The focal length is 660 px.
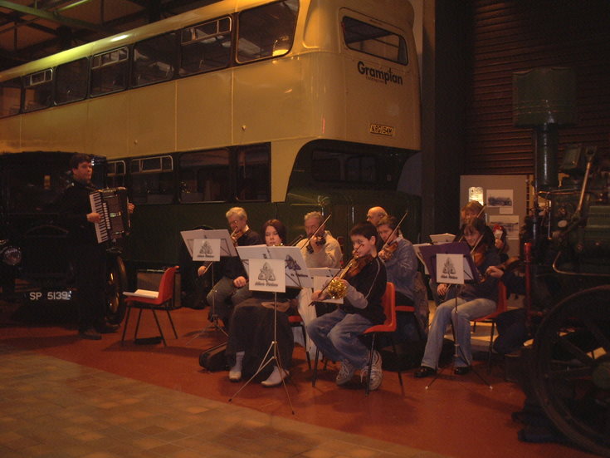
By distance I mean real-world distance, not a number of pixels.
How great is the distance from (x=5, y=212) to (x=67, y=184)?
94cm

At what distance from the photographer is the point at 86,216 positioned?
787 centimetres

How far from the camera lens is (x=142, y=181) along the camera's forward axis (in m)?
11.0

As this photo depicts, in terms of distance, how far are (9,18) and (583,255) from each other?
18.0m

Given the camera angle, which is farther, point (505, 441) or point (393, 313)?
point (393, 313)

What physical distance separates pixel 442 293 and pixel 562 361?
2.41 meters

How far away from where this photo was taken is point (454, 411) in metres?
5.08

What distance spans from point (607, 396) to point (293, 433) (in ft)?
7.20

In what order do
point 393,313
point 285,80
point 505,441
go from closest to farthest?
point 505,441
point 393,313
point 285,80

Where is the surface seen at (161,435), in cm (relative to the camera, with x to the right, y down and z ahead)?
(-97, 139, 445)

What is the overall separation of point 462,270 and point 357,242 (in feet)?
3.12

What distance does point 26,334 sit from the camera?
8.36 meters

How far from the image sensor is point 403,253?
6.59 m

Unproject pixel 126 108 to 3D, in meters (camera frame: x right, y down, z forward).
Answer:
(-2.97, -2.00, 10.97)

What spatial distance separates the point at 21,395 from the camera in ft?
17.9

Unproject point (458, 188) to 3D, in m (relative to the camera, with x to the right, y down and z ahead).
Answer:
(2.59, -0.69, 11.12)

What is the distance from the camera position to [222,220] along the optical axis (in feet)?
31.8

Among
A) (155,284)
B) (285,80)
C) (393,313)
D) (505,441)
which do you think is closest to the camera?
(505,441)

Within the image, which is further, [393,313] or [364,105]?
[364,105]

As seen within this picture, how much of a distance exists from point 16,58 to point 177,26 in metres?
12.2

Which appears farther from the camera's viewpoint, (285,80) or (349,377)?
(285,80)

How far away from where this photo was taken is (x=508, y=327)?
6.11 m

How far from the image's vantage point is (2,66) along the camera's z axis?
20.9m
